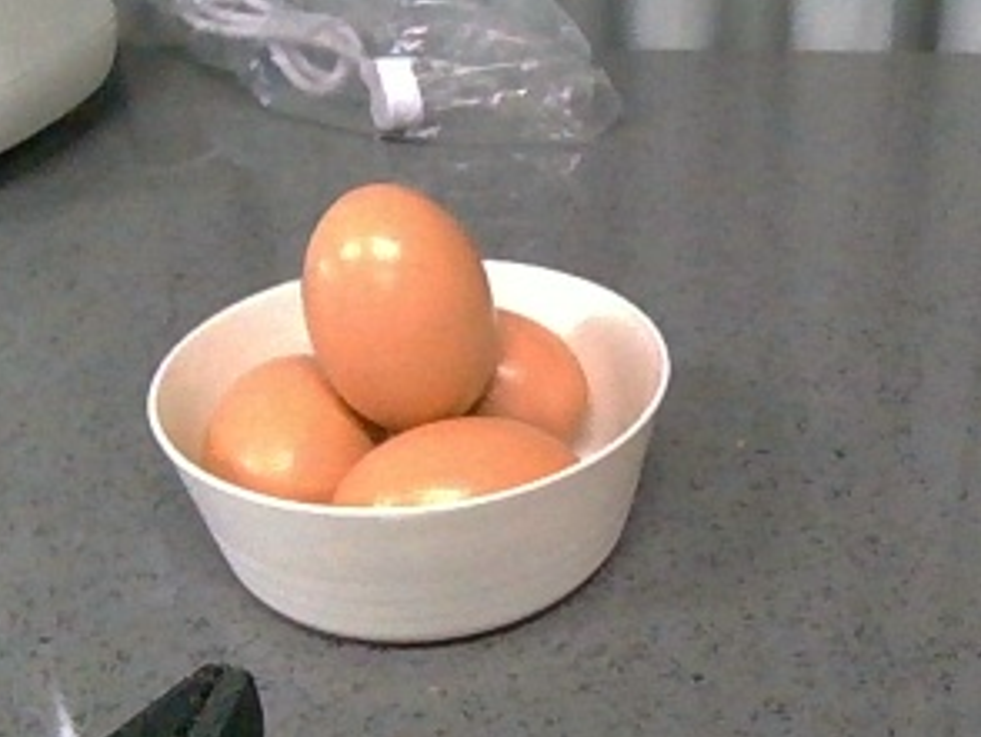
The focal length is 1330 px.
Input: Is the topmost egg at x=395, y=288 under 2.6 cm wide? Yes or no?
Output: No.
Input: To reach the topmost egg at x=395, y=288, which vertical direction in the picture must the white bowl at x=442, y=571 travel?
Output: Up.
